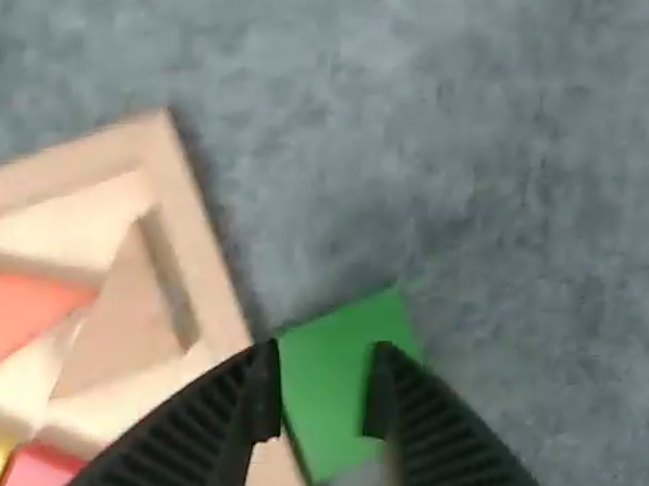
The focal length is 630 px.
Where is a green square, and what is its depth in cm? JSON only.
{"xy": [324, 352], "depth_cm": 15.4}
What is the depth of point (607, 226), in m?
0.168
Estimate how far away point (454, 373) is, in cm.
16.5
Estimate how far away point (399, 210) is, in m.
0.163
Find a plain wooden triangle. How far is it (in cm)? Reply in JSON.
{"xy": [126, 335], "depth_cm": 15.8}
